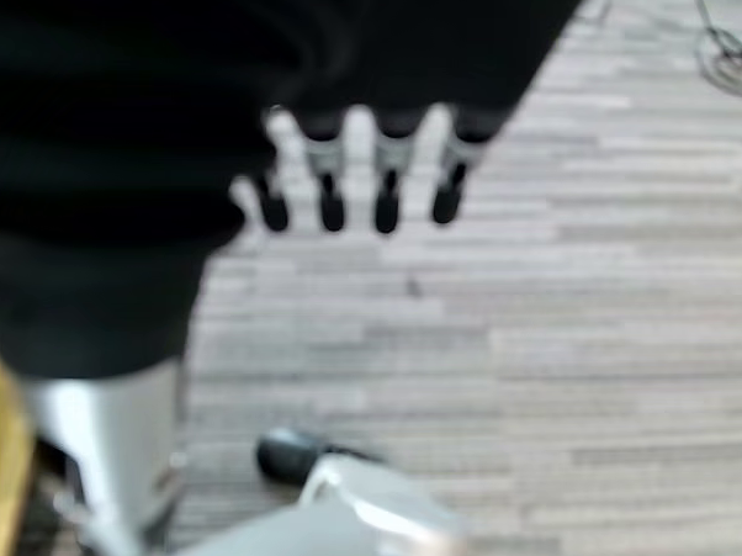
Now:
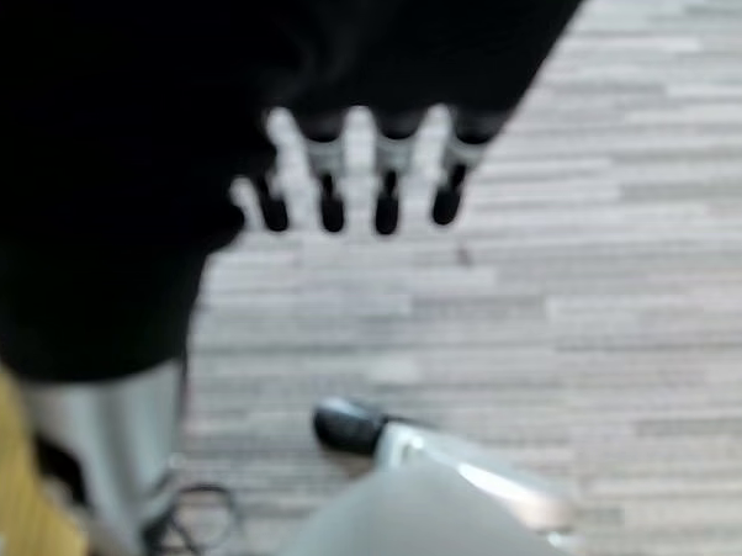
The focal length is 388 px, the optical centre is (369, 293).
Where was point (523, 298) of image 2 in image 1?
[468, 329]
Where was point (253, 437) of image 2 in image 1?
[192, 469]
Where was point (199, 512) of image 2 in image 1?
hidden
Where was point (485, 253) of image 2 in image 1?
[433, 285]
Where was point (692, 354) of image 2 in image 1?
[623, 385]
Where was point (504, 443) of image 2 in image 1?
[448, 472]
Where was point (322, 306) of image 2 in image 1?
[273, 334]
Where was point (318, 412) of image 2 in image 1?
[262, 443]
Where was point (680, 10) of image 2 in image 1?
[613, 72]
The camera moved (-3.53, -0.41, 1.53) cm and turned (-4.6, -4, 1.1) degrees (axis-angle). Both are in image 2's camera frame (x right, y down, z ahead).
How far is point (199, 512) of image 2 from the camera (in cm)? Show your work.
Match in image 1: hidden, so can't triangulate
Depth by eye ≈ 55.9 cm
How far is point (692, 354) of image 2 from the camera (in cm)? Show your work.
Match in image 1: (623, 385)
Lens distortion: small
Without the rotation = (623, 385) rotated by (4.6, 4, -1.1) degrees = (661, 351)
Shift in x = 661 - 692 = -31 px
Pixels from centre = 661 - 369 = 292 px
Depth = (focal length · move right - pixels from centre · move ahead) / shift = (388 · (-3.53) - 292 · 1.53) / (-31) = (-1369.64 - 446.76) / (-31) = -1816.4 / (-31) = 58.6 cm
